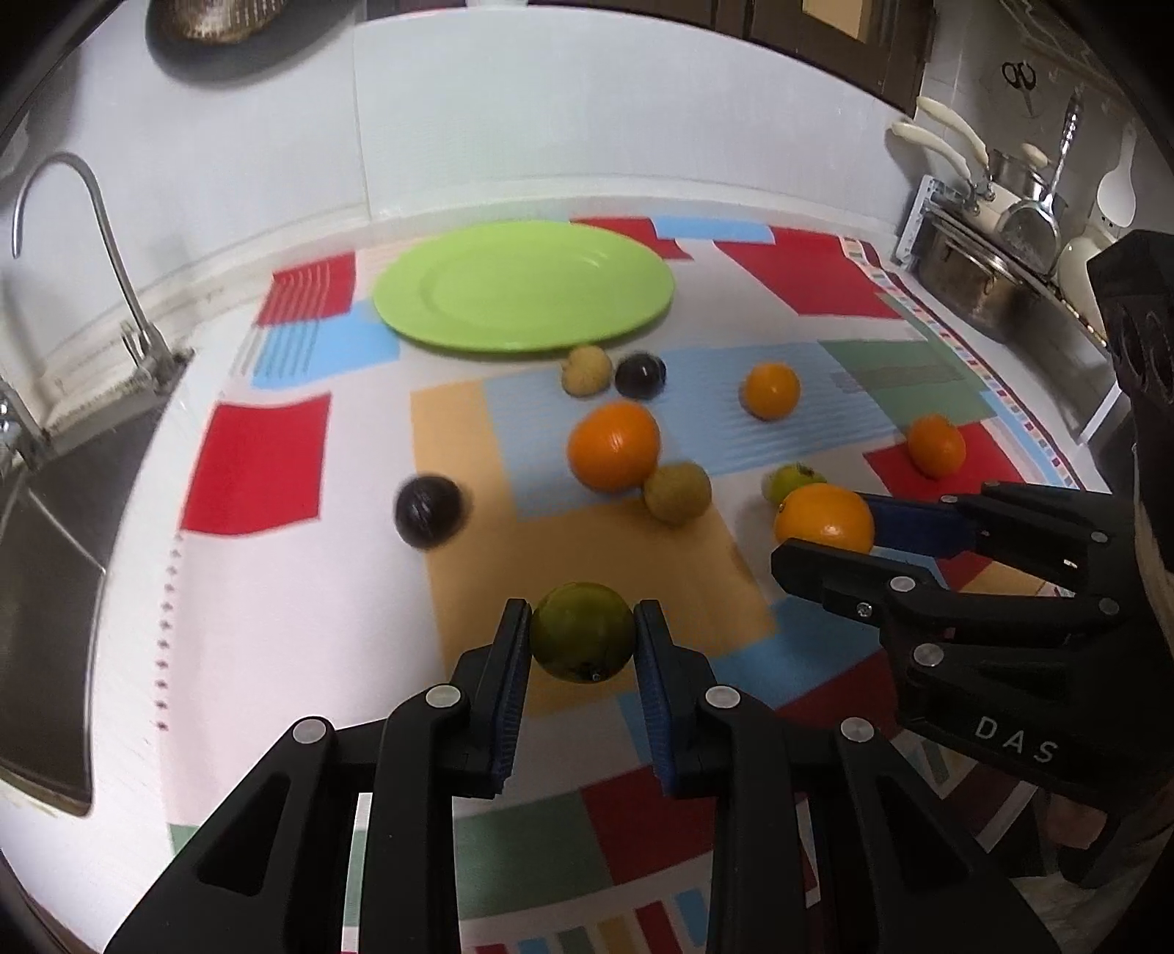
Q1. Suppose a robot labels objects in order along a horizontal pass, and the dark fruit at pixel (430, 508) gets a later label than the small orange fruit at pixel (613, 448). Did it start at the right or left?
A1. right

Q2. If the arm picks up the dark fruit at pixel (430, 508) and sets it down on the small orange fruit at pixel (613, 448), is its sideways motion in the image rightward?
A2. yes

